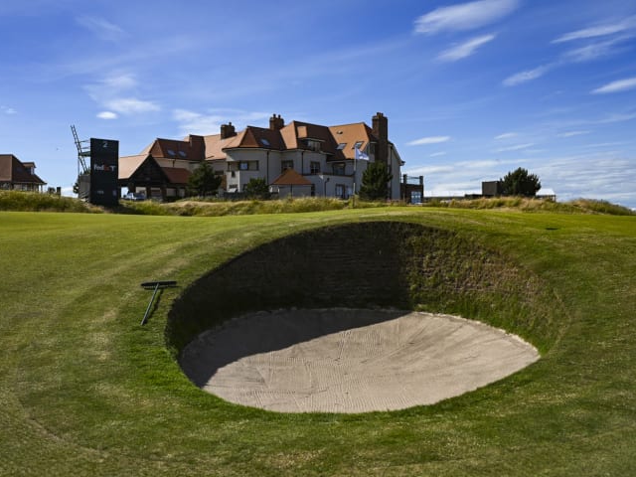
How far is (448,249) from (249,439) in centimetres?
1252

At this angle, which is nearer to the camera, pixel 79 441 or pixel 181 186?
pixel 79 441

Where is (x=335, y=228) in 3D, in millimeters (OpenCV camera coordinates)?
(605, -365, 19746)

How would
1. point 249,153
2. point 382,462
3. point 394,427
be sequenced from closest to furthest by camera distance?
point 382,462 < point 394,427 < point 249,153

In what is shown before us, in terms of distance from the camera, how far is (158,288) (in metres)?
14.5

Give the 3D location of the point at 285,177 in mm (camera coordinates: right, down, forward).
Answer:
(-3917, -7419, 68903)

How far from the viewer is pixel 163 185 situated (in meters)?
76.0

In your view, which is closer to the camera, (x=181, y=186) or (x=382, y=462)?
(x=382, y=462)

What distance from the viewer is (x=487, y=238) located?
1803 centimetres

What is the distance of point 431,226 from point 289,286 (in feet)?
17.5

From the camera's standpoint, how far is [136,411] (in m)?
8.19

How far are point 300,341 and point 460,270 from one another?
5.65 m

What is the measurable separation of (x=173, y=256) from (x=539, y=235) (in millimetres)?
11524

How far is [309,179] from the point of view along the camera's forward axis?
71571mm

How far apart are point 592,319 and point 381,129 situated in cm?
6836

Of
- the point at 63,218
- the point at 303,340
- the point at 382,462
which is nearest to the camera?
the point at 382,462

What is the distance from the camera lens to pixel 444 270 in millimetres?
18191

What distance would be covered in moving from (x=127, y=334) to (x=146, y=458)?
18.2 feet

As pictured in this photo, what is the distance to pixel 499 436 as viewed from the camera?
7.05 meters

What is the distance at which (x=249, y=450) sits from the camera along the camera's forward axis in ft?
22.8

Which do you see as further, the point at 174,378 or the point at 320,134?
the point at 320,134

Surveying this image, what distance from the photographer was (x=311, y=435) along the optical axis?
24.3 feet

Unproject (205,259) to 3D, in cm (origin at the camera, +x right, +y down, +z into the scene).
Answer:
(-337, 64, 1701)
